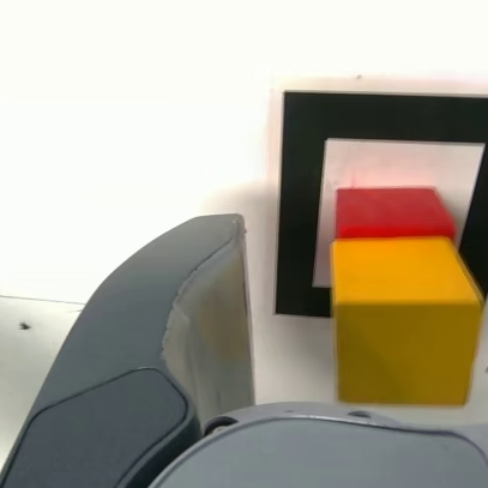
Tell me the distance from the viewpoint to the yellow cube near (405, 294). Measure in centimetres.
Around 13.5 centimetres.
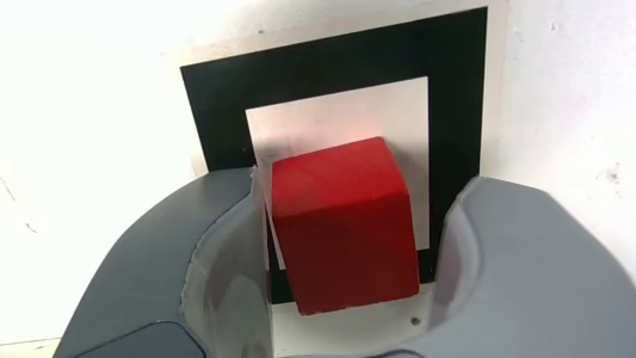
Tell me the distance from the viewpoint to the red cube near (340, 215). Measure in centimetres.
Around 13.6 centimetres.
